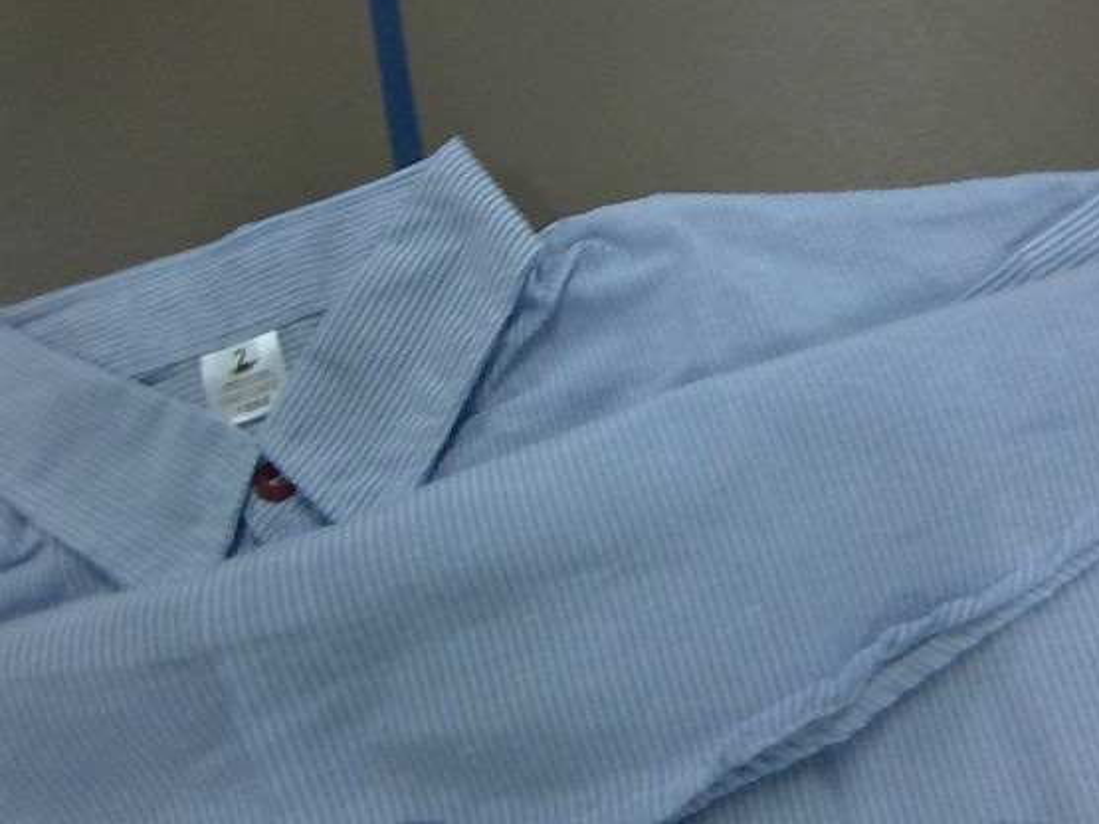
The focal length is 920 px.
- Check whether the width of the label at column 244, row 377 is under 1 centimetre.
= no
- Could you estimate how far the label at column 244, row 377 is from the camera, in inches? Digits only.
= 10.6
